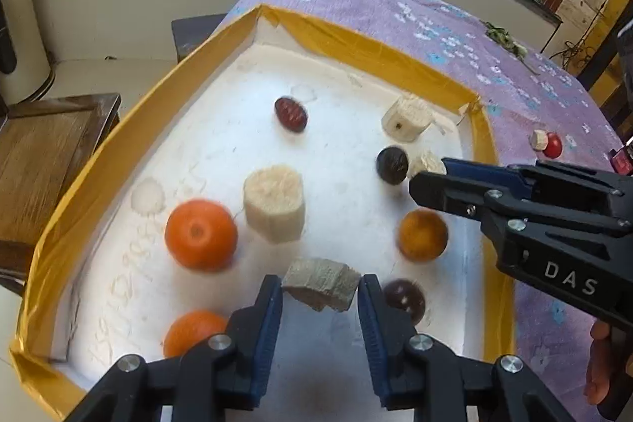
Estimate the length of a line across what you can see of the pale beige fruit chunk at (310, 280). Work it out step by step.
True span: about 2.6 cm
Opposite edges: (286, 272), (354, 295)
Apparent span = sqrt((354 - 286)^2 + (295 - 272)^2) = 72 px
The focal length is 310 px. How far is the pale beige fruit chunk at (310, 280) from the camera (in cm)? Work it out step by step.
Distance = focal length * true span / apparent span = 310 * 2.6 / 72 = 11.2 cm
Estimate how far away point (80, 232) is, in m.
0.115
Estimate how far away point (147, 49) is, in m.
1.274
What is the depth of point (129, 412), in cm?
4.6
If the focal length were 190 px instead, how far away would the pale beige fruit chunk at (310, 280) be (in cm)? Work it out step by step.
Distance = focal length * true span / apparent span = 190 * 2.6 / 72 = 6.9 cm
